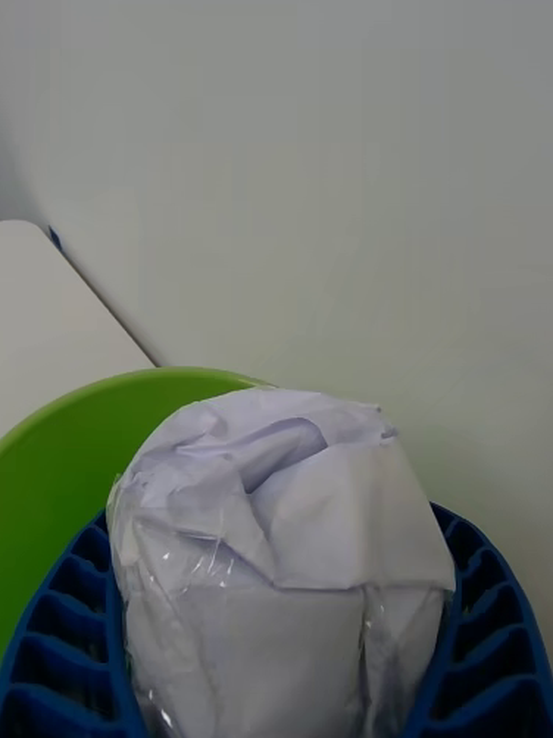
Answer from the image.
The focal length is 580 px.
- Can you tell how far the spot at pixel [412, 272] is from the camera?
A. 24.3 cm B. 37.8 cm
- A
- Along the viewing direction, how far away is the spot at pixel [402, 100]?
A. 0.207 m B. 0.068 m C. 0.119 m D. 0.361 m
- A
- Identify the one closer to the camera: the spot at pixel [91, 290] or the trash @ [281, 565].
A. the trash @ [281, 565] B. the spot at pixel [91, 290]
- A
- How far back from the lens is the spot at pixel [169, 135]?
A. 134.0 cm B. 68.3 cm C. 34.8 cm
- C
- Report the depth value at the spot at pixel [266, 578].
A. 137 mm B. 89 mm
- B
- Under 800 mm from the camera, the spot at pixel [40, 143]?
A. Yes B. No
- A
